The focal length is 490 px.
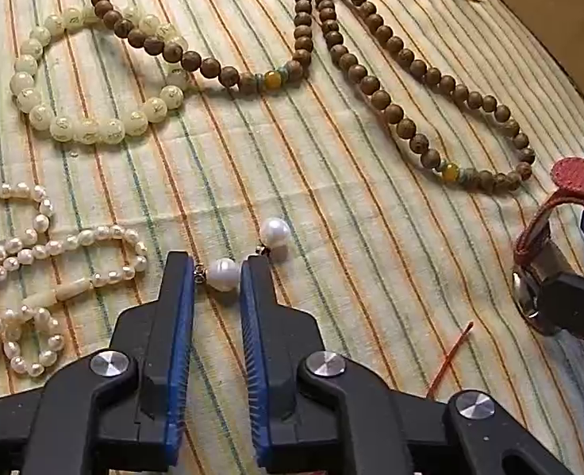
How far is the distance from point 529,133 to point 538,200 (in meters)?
0.033

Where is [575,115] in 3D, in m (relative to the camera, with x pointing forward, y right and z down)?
(0.204, 0.140, -0.051)

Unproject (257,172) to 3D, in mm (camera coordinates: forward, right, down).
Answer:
(144, -10, -19)

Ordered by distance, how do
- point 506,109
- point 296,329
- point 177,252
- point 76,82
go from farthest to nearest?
1. point 506,109
2. point 76,82
3. point 177,252
4. point 296,329

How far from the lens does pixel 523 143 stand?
0.560ft

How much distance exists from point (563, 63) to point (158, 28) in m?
0.196

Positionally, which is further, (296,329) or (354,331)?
(354,331)

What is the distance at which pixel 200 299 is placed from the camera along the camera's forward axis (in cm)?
12.5

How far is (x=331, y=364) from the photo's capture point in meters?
0.086

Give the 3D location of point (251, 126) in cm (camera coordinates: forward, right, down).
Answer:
(15.0, -1.2, -3.4)

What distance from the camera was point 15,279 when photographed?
112 mm

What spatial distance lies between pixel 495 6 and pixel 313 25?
0.115m

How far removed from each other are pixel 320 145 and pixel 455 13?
0.373 ft

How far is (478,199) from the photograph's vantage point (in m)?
0.163

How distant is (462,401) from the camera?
0.257 ft

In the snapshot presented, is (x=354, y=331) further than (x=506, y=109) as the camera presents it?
No

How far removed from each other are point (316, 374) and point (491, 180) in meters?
0.112

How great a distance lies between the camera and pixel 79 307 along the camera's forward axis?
0.376ft

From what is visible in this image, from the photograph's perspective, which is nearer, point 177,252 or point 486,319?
point 177,252

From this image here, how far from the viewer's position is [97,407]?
0.072 m

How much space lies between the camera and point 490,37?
0.672ft

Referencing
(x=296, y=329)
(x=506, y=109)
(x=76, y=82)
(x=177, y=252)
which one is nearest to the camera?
(x=296, y=329)
